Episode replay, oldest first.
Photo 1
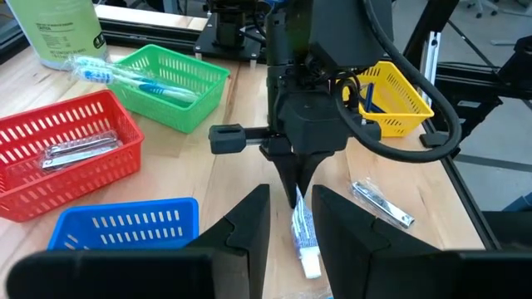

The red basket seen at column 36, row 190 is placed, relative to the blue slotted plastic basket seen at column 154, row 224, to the left in this shot.
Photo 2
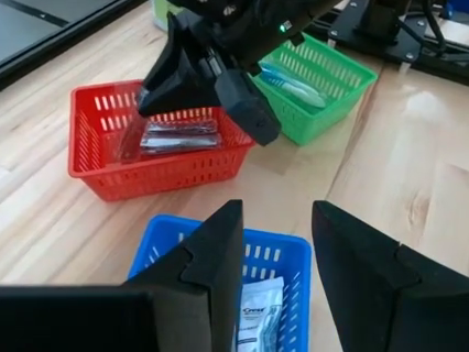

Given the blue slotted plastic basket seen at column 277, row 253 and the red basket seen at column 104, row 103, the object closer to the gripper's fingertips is the blue slotted plastic basket.
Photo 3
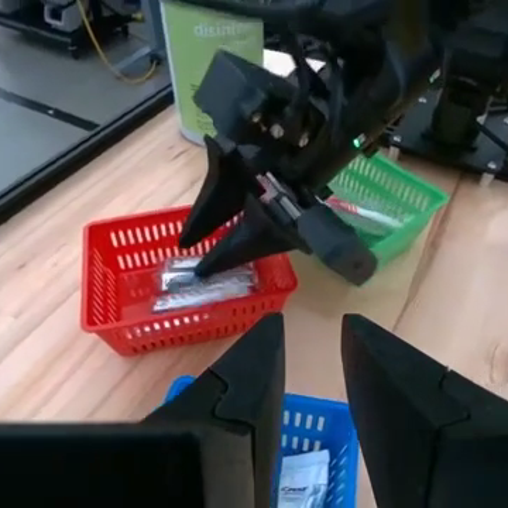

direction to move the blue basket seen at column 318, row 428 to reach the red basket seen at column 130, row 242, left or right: left
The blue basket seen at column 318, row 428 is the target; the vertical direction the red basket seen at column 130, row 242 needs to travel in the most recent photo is down.
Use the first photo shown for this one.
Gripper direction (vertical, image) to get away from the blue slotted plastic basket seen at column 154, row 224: up.
